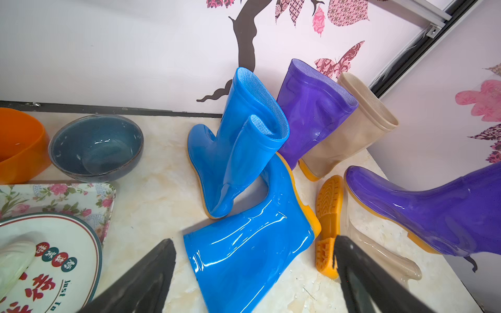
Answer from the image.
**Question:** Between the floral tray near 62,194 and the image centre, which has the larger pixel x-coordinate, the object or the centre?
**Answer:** The centre

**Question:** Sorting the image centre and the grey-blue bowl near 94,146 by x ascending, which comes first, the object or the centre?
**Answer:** The object

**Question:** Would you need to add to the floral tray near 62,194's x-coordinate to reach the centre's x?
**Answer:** Yes

